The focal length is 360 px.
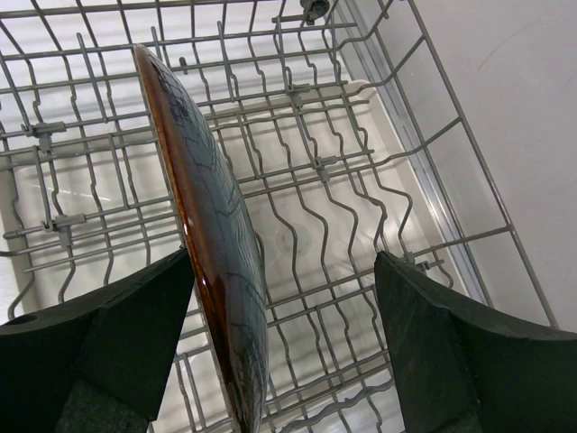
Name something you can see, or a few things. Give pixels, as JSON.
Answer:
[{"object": "grey wire dish rack", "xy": [361, 162]}]

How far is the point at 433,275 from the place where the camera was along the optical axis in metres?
0.356

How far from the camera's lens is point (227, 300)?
0.108 meters

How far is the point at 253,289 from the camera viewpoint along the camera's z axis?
5.26 inches

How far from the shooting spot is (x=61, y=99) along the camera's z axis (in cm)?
31.5

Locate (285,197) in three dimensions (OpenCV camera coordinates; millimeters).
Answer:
(-11, -16, 343)

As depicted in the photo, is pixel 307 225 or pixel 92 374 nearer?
pixel 92 374

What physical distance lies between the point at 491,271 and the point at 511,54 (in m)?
0.232

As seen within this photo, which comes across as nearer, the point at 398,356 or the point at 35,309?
the point at 398,356

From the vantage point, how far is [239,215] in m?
0.140

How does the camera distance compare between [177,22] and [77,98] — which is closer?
[77,98]

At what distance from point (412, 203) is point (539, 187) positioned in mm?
126

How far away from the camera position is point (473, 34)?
1.243 ft

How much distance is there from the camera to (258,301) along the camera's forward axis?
13.8cm

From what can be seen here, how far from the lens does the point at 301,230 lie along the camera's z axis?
1.114 feet

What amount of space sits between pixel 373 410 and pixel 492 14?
0.399 m

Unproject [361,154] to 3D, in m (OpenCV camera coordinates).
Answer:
(0.068, -0.062, 0.372)

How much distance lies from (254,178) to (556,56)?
29.1 centimetres
